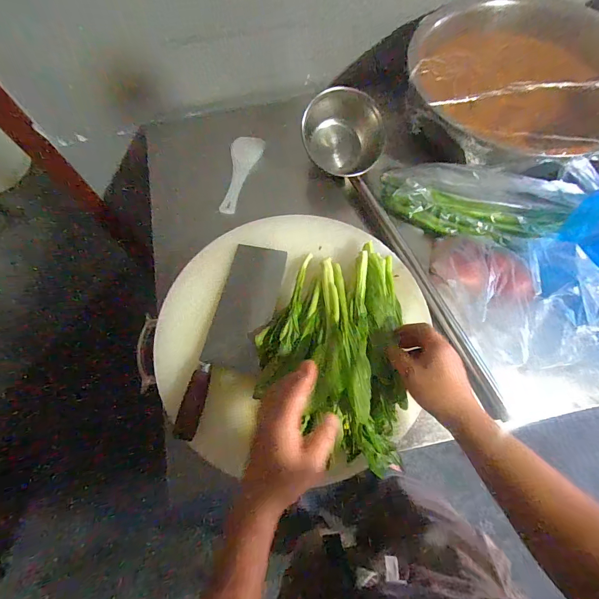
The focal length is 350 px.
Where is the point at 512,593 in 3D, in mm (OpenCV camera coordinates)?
(257, 356, 423)

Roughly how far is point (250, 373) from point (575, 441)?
1467 millimetres

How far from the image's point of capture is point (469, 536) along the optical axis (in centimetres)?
49.0

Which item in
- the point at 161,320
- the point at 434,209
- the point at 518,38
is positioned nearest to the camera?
the point at 161,320

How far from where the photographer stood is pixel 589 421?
1316 millimetres

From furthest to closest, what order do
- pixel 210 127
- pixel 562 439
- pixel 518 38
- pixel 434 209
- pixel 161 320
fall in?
pixel 562 439, pixel 210 127, pixel 518 38, pixel 434 209, pixel 161 320

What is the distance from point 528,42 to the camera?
695 millimetres

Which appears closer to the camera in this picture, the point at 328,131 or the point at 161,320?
the point at 161,320

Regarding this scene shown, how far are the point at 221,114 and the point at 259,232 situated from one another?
46.4 cm

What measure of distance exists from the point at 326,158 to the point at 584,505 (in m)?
0.67

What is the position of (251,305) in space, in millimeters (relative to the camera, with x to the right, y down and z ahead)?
(-76, 9, 553)

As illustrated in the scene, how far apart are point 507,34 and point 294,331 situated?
0.73 m

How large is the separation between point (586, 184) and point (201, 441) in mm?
743

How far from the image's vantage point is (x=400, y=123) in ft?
2.31

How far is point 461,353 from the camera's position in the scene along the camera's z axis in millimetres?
549

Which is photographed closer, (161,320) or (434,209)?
(161,320)

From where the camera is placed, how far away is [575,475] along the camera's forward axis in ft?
4.36

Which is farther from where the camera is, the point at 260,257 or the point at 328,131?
the point at 328,131

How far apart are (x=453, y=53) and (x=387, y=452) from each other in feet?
2.47

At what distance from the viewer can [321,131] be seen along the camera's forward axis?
0.69 m

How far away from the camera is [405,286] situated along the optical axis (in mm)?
557

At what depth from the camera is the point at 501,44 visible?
27.34 inches

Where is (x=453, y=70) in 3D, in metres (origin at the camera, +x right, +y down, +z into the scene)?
(0.312, -0.463, 0.710)
